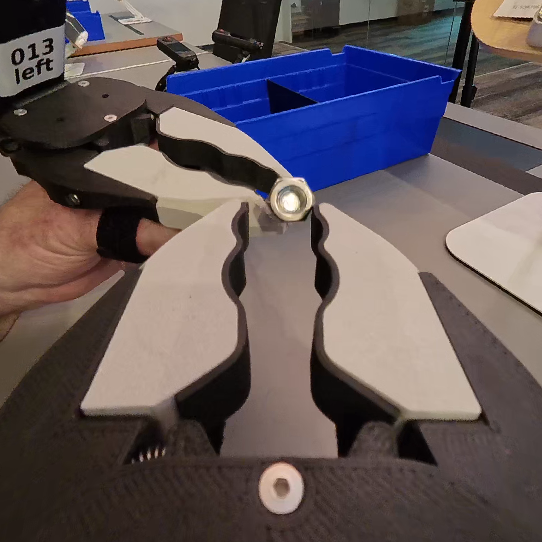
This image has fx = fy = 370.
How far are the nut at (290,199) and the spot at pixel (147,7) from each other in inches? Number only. 208.4
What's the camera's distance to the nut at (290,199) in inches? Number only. 5.5
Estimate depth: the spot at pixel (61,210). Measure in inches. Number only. 7.4
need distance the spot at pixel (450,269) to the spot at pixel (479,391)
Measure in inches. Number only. 10.2
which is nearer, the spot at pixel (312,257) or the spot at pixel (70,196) spot at pixel (70,196)
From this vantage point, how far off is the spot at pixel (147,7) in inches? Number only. 162.6
